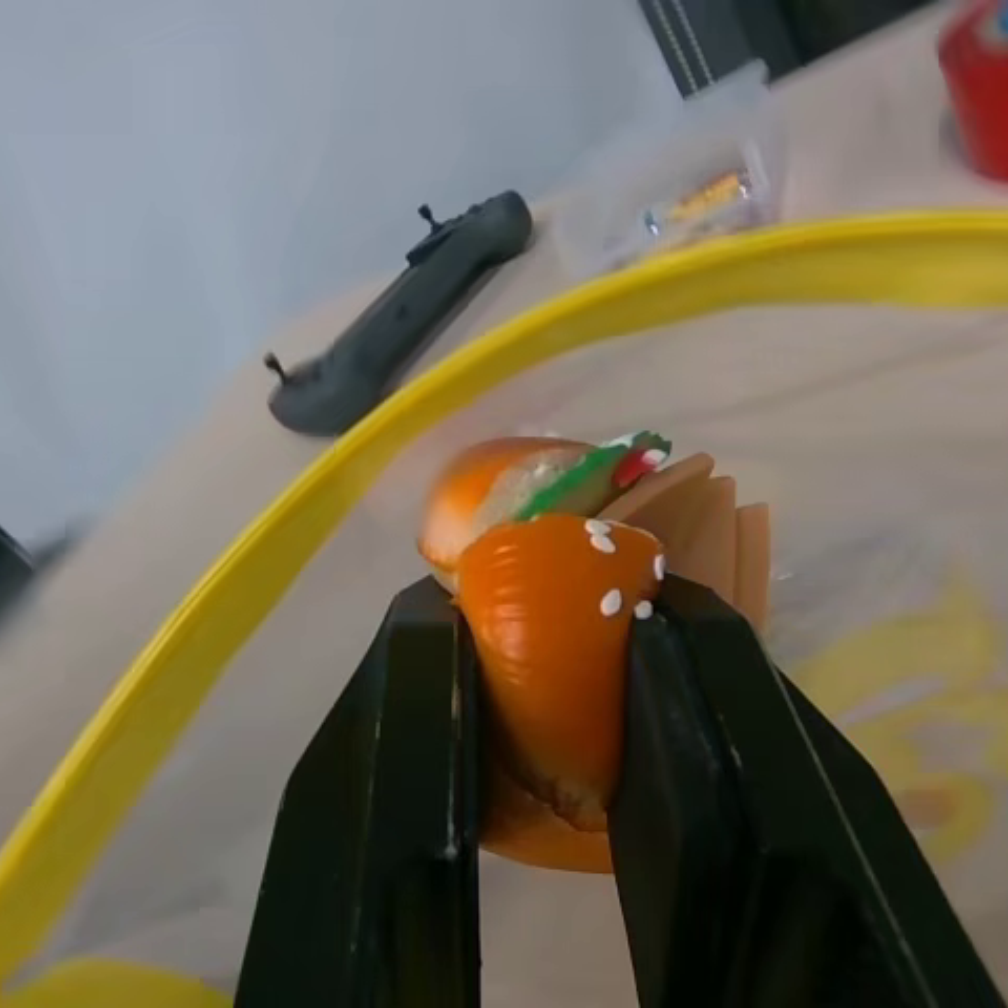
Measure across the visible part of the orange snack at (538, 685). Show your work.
Physical size ~ 3.3 cm
Edge pixels: (507, 854), (570, 516)
Apparent size = sqrt((570 - 507)**2 + (854 - 516)**2) = 344 px
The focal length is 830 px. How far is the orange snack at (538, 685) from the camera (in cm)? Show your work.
Depth = focal length * physical size / apparent size = 830 * 3.3 / 344 = 8.0 cm
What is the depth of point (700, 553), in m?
0.103
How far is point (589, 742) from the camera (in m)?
0.073
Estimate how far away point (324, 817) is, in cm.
6.2
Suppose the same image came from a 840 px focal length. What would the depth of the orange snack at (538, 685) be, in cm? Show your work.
Depth = focal length * physical size / apparent size = 840 * 3.3 / 344 = 8.1 cm
